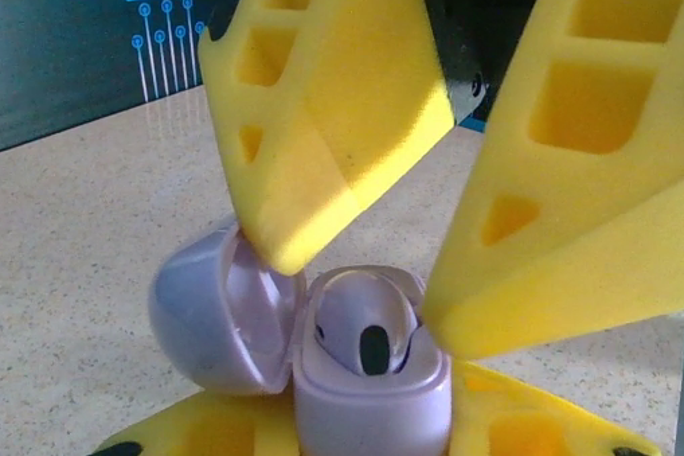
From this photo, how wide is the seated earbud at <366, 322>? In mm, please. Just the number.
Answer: 12
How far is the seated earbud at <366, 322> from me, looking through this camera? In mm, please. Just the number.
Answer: 62
